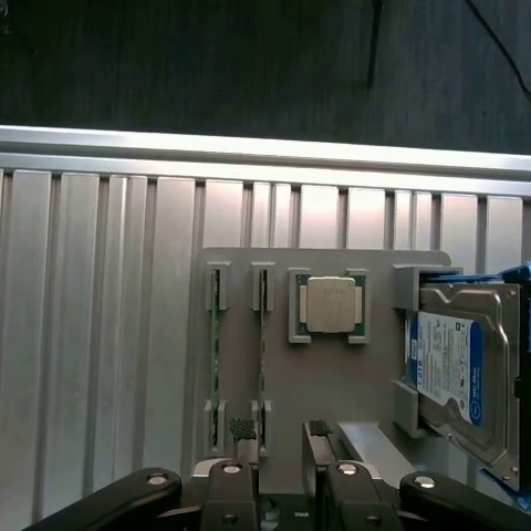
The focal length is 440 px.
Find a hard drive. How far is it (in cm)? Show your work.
Location: (487, 392)
Endpoints: (482, 283), (482, 464)
Size in the image = 464 - 283 = 181 px
Actual size ≈ 9.9 cm
Depth = focal length * actual size / size in the image = 440 * 9.9 / 181 = 24.1 cm
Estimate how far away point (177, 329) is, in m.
0.357
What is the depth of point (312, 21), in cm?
125.3
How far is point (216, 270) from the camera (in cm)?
33.1
